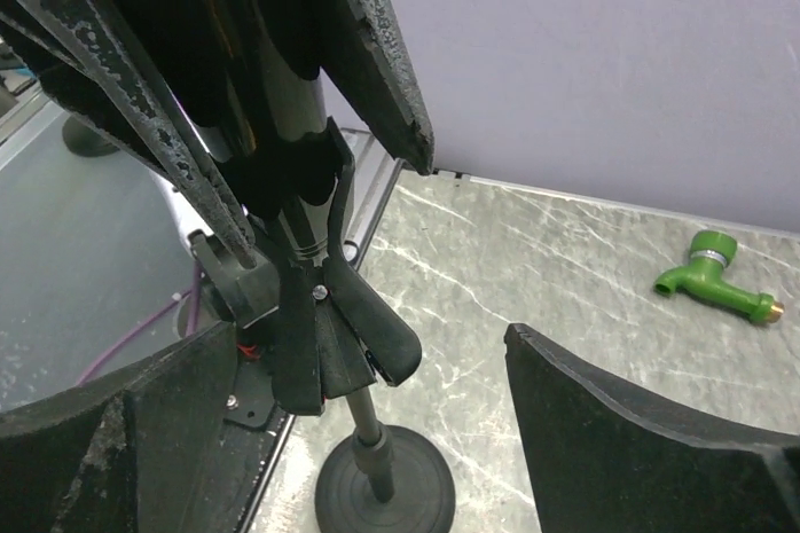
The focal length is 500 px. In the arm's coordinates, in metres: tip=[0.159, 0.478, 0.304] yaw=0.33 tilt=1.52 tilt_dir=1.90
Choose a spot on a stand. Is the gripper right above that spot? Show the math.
Stand: pixel (386, 490)
Spot straight below the gripper: (368, 335)
Offset right in the picture ~ -0.003 m
Offset up in the picture ~ 0.017 m, after correcting for the viewing angle (in raw pixels, the point is below the landing spot)
Picture right, in the arm's axes = (cos(yaw), sin(yaw)) = (cos(0.33), sin(0.33)) = (0.946, 0.324)
Picture up, in the arm's axes = (-sin(yaw), cos(yaw)) = (-0.324, 0.946)
Move = offset right * picture right + offset up * picture up = -0.003 * (0.946, 0.324) + 0.017 * (-0.324, 0.946) = (-0.008, 0.015) m
New position = tip + move = (0.159, 0.478) + (-0.008, 0.015) = (0.151, 0.493) m
Length of the move = sqrt((-0.008)**2 + 0.015**2) = 0.017 m
Lined up (within 0.02 m)? 0.017 < 0.02, so yes
